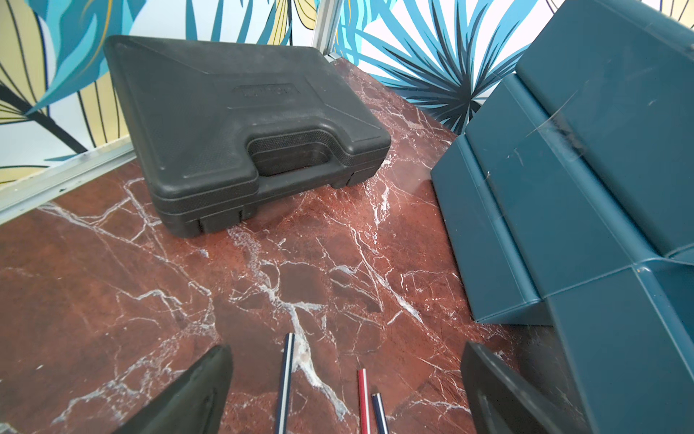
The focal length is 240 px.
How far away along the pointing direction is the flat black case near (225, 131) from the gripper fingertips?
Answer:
14.6 cm.
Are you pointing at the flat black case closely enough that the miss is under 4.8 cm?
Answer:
No.
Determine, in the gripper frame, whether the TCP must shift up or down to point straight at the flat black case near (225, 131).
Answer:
Up.
